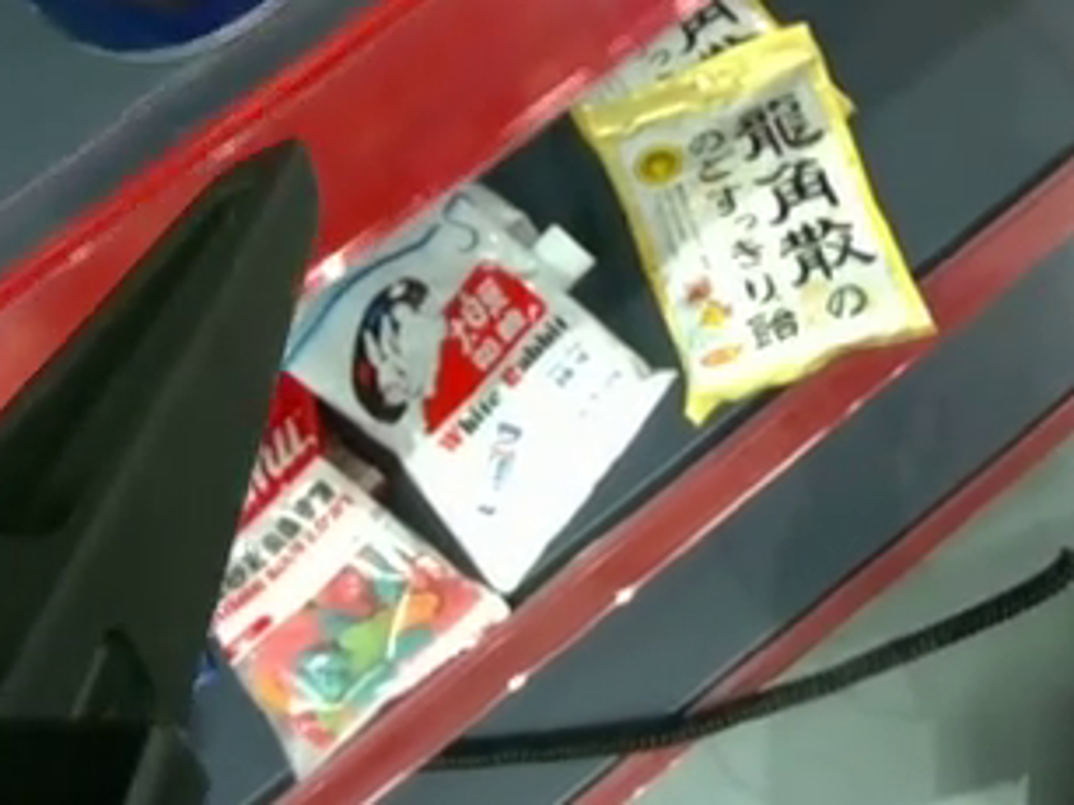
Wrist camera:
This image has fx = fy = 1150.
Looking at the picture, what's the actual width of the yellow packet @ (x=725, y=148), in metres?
The span of the yellow packet @ (x=725, y=148) from edge to edge is 0.126 m.
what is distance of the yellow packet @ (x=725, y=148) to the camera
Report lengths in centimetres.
The yellow packet @ (x=725, y=148) sits 62.9 cm from the camera.
